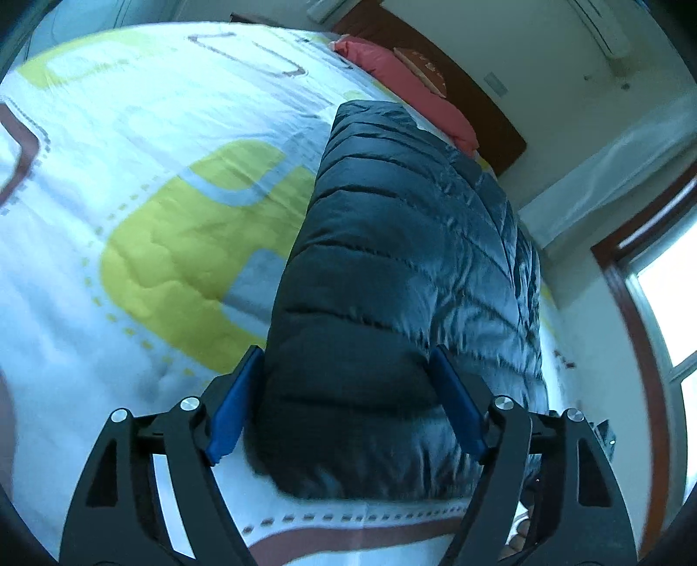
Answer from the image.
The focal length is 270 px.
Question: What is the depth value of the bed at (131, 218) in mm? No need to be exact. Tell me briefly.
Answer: Roughly 113 mm.

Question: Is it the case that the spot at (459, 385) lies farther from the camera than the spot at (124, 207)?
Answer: No.

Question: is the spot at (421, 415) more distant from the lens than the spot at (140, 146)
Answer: No.

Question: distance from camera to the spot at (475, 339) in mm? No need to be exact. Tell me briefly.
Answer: 136 mm, roughly.

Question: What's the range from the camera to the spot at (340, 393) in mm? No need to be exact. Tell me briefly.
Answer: 90 mm, roughly.

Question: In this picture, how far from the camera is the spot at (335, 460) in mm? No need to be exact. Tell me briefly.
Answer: Looks like 78 mm.

